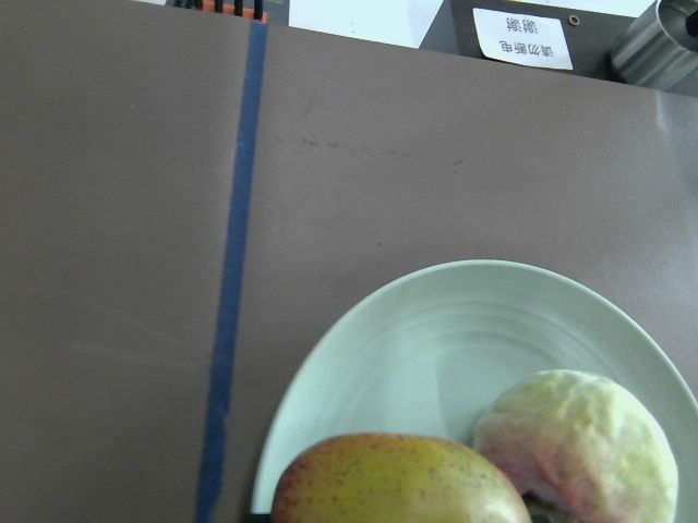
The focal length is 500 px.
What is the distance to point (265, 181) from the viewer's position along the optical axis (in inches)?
10.70

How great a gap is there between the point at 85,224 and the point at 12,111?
0.072m

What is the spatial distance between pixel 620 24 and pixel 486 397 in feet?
1.188

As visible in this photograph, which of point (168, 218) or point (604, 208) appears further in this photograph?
point (604, 208)

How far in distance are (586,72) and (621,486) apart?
13.22 inches

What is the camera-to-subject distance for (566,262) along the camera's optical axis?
0.301m

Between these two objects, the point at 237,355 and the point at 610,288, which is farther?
the point at 610,288

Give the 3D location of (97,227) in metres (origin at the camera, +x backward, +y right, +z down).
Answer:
(-0.244, -0.122, -0.016)

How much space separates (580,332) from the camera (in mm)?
268

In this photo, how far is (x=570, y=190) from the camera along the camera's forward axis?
319mm

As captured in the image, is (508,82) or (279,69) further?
(508,82)

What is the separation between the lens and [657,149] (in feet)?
1.147

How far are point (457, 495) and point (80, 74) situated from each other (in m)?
0.271

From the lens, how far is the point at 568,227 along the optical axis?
31.0 cm

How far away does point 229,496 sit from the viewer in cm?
21.9

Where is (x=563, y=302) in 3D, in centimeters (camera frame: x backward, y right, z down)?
(-26.4, 11.1, 2.2)

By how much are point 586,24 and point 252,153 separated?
1.065 feet

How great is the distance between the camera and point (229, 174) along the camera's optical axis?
26.8 centimetres

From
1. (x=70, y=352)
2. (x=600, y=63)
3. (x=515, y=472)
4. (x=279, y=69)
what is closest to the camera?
(x=515, y=472)

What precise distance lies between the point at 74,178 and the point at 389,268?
0.542 ft

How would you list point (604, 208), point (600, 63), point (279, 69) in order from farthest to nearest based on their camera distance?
point (600, 63), point (604, 208), point (279, 69)

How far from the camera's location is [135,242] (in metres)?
0.245

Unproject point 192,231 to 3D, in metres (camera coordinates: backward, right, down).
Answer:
(-0.254, -0.079, -0.014)
